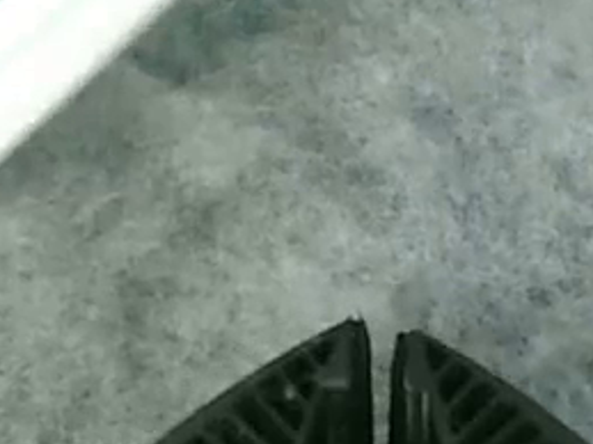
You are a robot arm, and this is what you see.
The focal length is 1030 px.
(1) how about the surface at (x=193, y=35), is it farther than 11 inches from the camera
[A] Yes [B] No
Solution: B
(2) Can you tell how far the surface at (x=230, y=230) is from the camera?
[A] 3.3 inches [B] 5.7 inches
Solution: B
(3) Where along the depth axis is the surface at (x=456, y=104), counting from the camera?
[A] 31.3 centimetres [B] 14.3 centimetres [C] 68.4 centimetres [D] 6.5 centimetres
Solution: B
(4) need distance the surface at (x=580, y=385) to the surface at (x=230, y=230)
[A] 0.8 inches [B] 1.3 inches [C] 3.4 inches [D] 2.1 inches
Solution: D
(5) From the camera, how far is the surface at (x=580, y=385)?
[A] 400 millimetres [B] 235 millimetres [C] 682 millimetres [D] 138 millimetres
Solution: D
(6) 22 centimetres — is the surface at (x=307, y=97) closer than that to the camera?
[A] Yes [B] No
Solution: A
